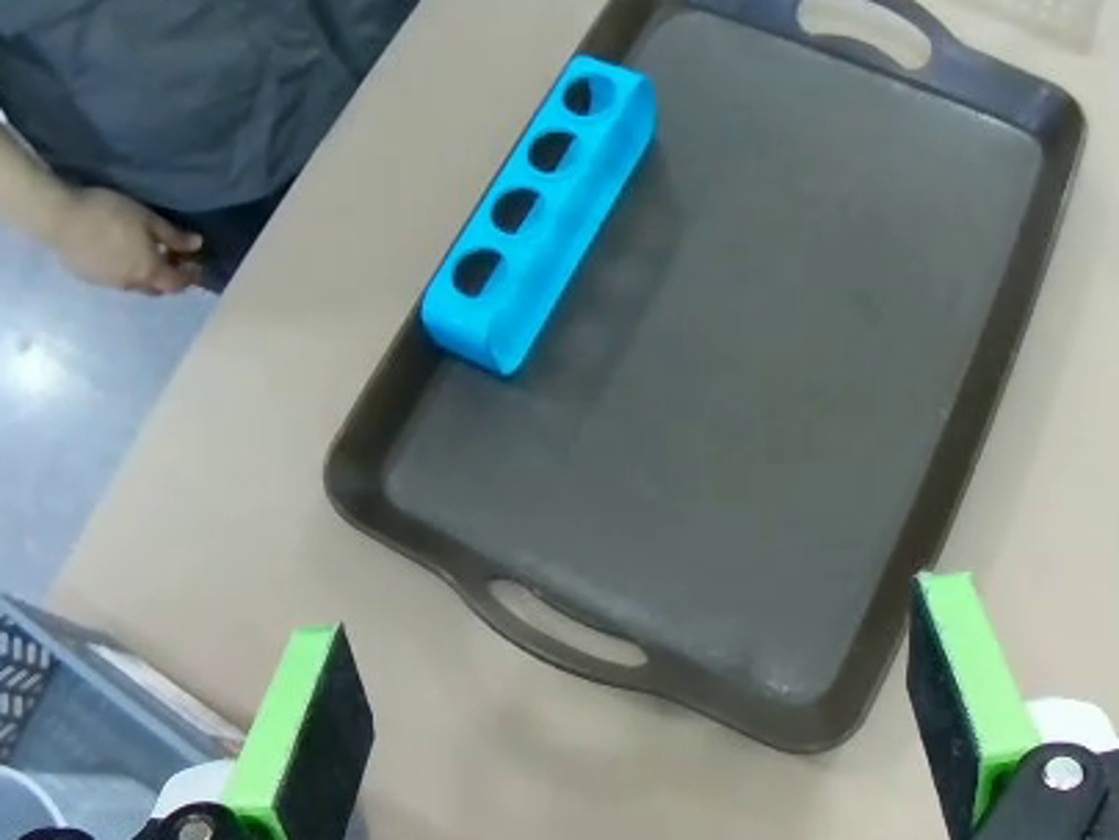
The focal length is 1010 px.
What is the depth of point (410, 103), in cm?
60.6
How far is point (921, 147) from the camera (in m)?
0.54
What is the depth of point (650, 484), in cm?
49.0
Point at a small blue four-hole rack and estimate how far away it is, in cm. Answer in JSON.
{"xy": [540, 211], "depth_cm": 49.4}
